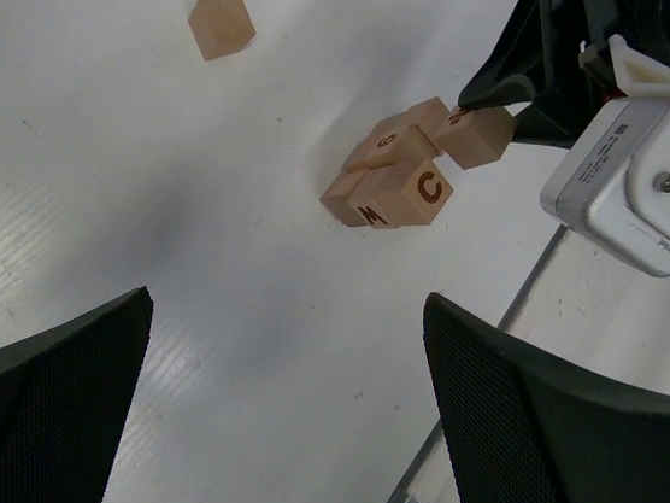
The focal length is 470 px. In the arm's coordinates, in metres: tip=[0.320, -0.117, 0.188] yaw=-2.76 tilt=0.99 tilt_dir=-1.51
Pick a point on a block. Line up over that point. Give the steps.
Block: at (221, 23)
Where the gripper would land: (179, 279)
Gap right in the image ~ 0.016 m
Gap up in the image ~ 0.164 m
Image right, in the arm's axes = (cos(yaw), sin(yaw)) = (cos(-2.76), sin(-2.76)) = (-0.928, -0.372)
Image up, in the arm's axes = (-sin(yaw), cos(yaw)) = (0.372, -0.928)
Move = gap right * image right + gap up * image up = 0.016 * (-0.928, -0.372) + 0.164 * (0.372, -0.928) = (0.046, -0.158) m
Goal = tip + move = (0.320, -0.117) + (0.046, -0.158) = (0.366, -0.275) m
Length of the move = sqrt(0.046**2 + (-0.158)**2) = 0.165 m
Lined up to begin with (within 0.02 m)? 0.165 >= 0.02, so no
